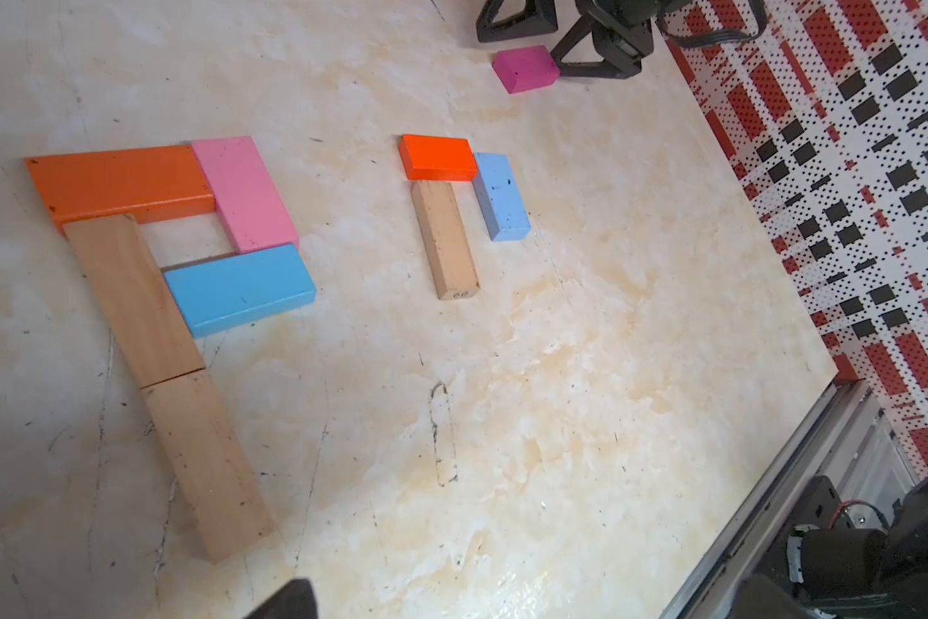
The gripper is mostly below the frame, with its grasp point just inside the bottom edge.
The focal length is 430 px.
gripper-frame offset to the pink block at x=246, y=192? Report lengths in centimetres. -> left 14.4 cm / up 5.9 cm / forward 17.4 cm
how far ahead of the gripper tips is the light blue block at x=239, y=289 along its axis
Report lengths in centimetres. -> 13.8 cm
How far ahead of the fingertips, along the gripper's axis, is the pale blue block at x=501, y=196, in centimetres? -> 26.9 cm
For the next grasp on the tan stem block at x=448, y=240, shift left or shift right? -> left
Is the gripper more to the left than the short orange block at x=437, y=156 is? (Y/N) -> N
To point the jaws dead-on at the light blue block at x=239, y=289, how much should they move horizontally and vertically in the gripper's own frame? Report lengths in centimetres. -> left 13.8 cm / up 2.2 cm
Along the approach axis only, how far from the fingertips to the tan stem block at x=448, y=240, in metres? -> 0.221 m
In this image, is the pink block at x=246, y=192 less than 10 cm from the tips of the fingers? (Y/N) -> N
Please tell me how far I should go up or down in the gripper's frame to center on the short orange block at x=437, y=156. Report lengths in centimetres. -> up 7.1 cm
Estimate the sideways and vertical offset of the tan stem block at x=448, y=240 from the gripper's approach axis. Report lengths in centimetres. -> left 4.9 cm / up 2.6 cm
